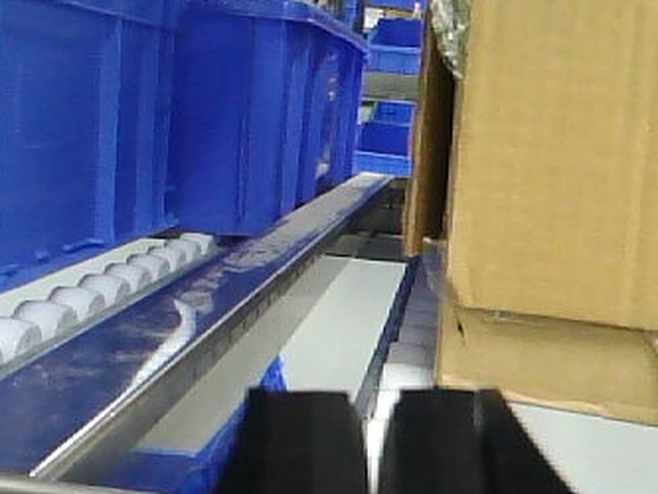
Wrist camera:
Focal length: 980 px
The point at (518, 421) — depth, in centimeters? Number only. 10.7
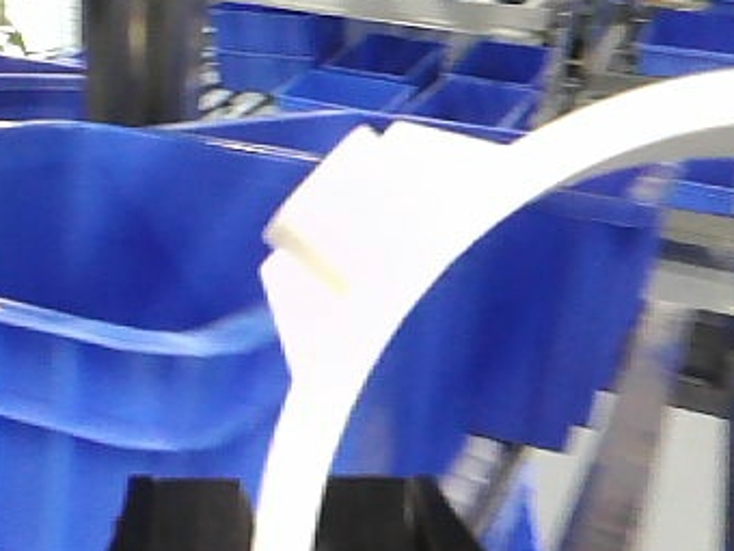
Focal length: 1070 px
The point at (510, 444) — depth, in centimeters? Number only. 72.6
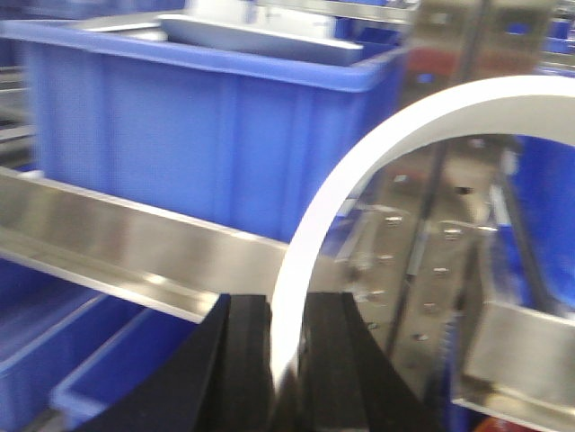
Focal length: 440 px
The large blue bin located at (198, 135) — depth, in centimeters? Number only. 39.5
